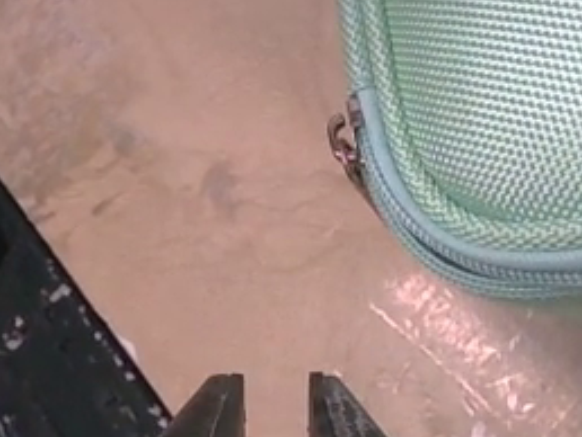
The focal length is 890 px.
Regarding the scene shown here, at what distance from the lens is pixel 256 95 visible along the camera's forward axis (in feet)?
1.015

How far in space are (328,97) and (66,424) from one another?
154 millimetres

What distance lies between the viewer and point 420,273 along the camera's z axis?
25.8 centimetres

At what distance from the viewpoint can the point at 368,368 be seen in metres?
0.262

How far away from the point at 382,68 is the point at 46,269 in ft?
0.724

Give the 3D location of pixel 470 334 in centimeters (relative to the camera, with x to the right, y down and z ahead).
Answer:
(5.0, 3.2, 24.5)

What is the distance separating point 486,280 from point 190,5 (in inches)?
8.56

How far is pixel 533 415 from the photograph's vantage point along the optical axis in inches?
9.07

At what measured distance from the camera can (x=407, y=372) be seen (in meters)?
0.254

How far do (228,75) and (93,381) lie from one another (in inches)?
4.80

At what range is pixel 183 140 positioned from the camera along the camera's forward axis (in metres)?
0.326

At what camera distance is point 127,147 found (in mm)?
343

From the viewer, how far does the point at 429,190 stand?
0.523ft

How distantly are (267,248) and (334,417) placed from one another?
0.583 feet

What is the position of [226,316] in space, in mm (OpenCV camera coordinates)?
(-22, 33, 297)

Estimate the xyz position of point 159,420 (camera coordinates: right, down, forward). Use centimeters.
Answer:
(-4.6, 7.0, 30.4)

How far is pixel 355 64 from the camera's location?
0.586 feet

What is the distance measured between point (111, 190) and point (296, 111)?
88 millimetres
